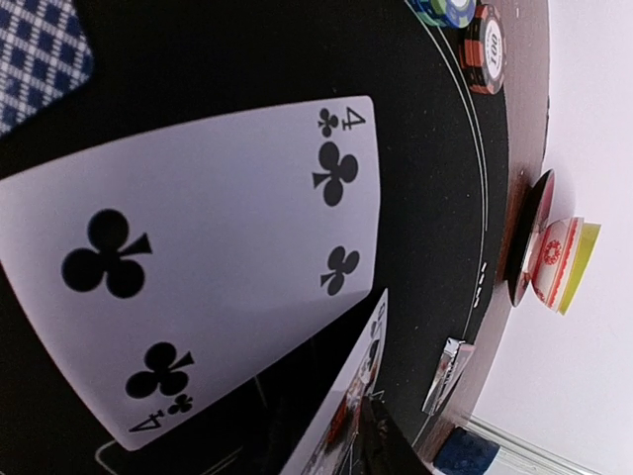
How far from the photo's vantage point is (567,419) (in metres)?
0.463

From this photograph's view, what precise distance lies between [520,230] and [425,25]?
0.842 ft

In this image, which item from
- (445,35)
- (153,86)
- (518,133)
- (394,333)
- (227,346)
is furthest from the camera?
(518,133)

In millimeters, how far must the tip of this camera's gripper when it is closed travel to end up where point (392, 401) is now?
86

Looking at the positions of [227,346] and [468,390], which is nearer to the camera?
[227,346]

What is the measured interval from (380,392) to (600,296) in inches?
17.18

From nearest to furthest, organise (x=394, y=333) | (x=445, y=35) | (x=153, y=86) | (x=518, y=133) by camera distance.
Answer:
(x=153, y=86) → (x=445, y=35) → (x=394, y=333) → (x=518, y=133)

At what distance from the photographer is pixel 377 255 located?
105 millimetres

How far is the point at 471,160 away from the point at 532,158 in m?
0.204

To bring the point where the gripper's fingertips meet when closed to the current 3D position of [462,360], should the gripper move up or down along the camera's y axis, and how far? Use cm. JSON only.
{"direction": "down", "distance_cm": 3.8}

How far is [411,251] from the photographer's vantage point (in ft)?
0.403

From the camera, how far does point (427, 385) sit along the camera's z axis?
8.15 inches

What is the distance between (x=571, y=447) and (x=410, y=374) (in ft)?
2.217

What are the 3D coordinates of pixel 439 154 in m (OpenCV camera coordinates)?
(0.045, -0.030, 0.119)

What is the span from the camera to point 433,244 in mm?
136

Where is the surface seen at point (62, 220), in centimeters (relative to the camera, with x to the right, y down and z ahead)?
(-3.8, -0.2, 3.9)

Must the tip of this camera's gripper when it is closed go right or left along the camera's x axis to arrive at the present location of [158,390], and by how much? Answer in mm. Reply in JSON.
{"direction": "left", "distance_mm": 35}

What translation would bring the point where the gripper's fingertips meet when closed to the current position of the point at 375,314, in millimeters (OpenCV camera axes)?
(16, -29, 12)

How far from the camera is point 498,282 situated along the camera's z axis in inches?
11.79

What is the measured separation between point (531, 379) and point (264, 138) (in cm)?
66.2

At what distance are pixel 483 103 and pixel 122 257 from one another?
16.0 centimetres

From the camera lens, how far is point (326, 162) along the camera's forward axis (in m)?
0.076

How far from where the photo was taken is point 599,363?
0.388 m

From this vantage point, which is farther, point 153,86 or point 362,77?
point 362,77

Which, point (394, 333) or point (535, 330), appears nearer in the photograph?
point (394, 333)

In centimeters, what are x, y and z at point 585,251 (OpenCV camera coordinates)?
(26.5, 1.7, 26.5)

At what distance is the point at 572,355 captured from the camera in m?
0.425
